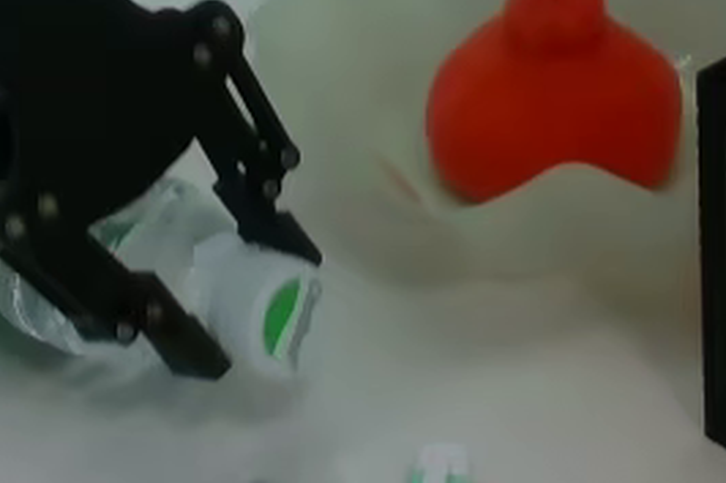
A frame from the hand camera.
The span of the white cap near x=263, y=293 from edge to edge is 0.03 meters.
